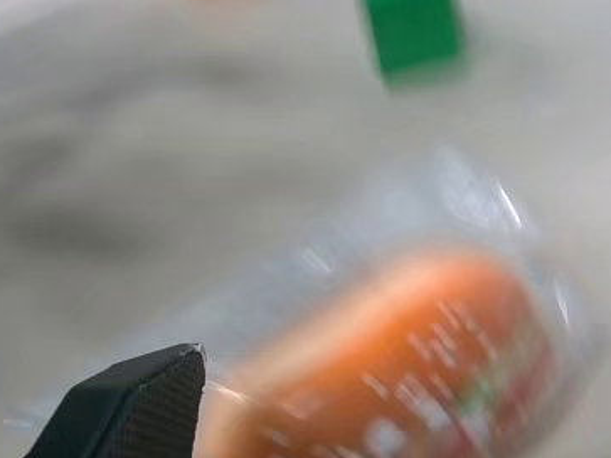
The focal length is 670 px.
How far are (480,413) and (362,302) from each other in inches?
1.19

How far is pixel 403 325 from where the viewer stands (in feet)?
0.390

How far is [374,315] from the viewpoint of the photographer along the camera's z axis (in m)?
0.121

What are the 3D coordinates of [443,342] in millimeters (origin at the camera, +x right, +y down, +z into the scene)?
(25, 21, 118)

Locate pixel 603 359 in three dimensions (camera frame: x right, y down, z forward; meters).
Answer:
(0.067, 0.029, 0.142)

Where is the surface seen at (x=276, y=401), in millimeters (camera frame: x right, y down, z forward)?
(-5, 29, 112)

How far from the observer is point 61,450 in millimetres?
67

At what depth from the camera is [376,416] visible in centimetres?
11.2

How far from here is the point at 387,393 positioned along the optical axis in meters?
0.113

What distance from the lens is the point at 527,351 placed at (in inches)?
4.99

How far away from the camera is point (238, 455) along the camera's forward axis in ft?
0.361

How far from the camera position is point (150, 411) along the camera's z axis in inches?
3.12

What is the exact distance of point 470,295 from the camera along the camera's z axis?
12.4cm
